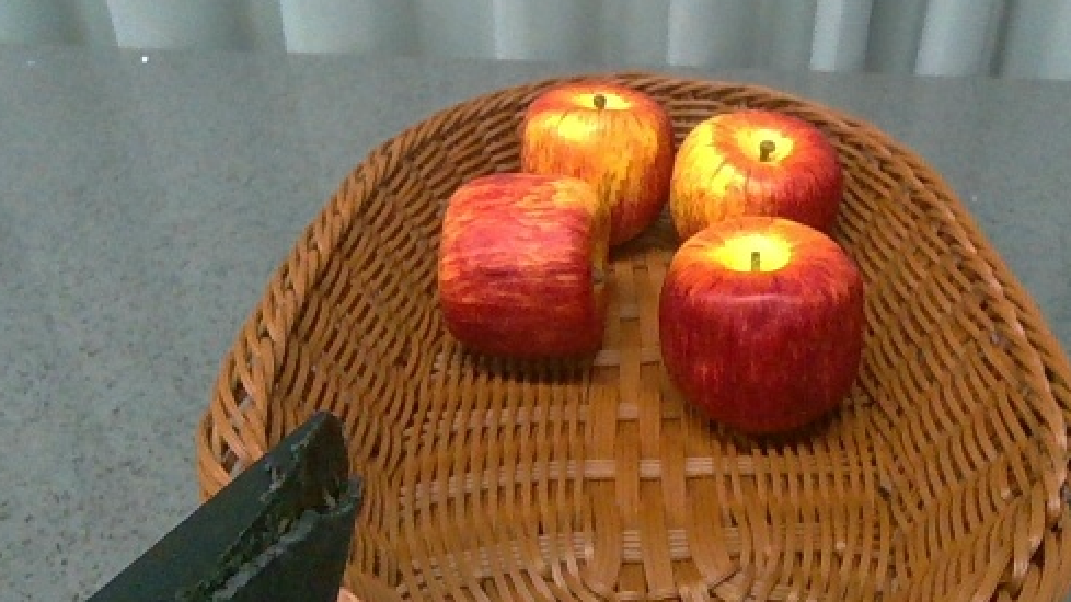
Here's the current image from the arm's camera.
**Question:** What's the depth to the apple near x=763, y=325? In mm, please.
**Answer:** About 260 millimetres.

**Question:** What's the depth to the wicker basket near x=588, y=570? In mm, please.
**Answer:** About 251 millimetres.

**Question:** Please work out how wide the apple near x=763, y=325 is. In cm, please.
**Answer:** About 6.4 centimetres.

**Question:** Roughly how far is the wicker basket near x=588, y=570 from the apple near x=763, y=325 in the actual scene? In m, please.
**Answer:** About 0.087 metres.

